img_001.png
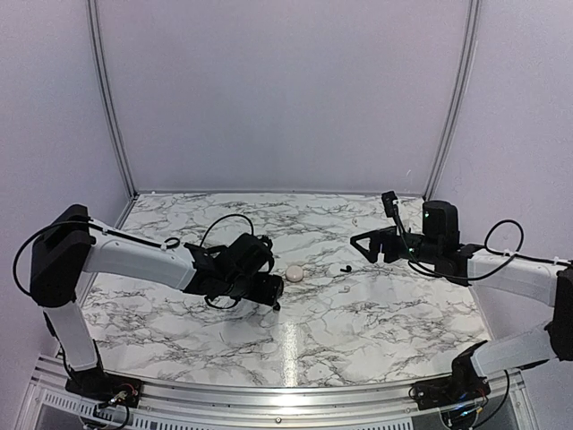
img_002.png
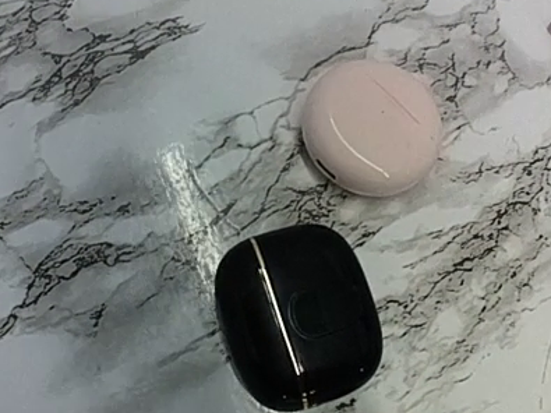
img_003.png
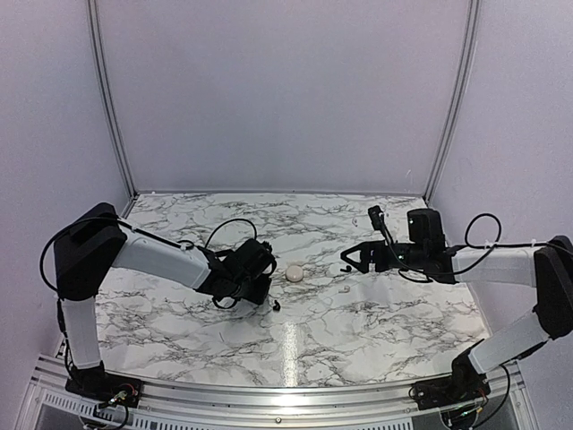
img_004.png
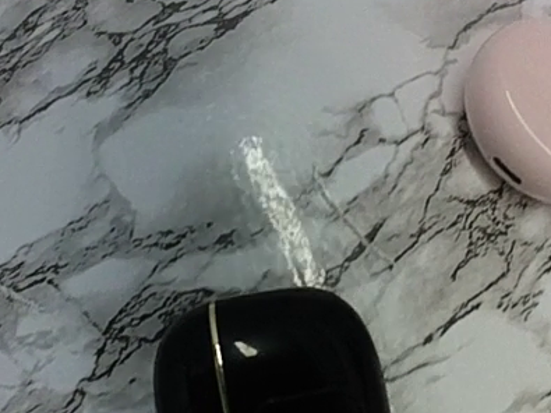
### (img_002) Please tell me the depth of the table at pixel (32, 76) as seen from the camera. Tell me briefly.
I'd estimate 16.1 cm.

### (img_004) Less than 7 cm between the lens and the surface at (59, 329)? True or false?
false

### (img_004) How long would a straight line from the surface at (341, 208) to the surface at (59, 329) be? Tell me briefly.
It's about 7.6 cm.

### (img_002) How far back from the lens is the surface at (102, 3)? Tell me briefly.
Looks like 17.4 cm.

